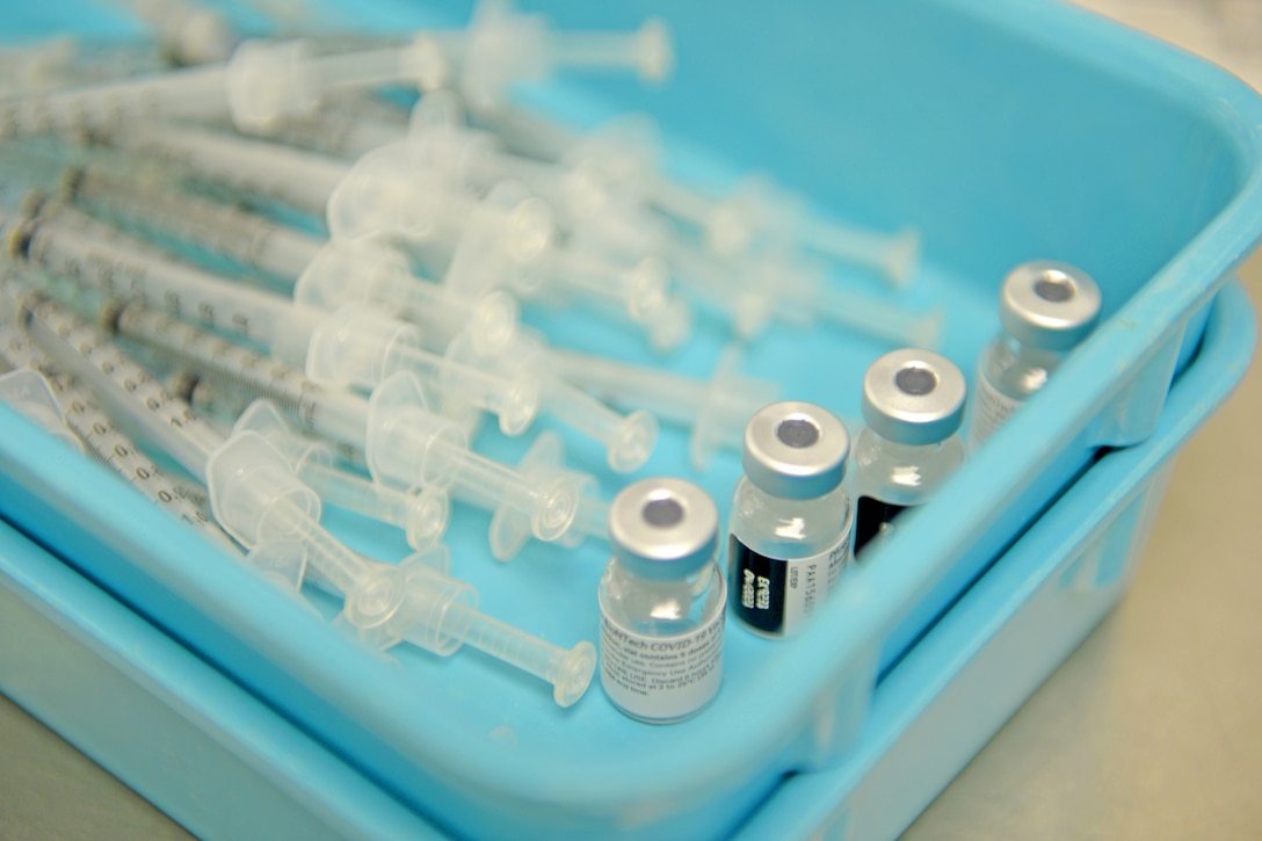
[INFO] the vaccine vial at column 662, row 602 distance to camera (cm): 25.4
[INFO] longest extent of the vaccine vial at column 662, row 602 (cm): 3.2
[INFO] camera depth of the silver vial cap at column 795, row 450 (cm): 25.1
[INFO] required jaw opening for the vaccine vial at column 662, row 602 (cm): 1.6
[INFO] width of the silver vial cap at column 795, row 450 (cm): 1.3
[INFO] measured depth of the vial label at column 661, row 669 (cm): 25.3
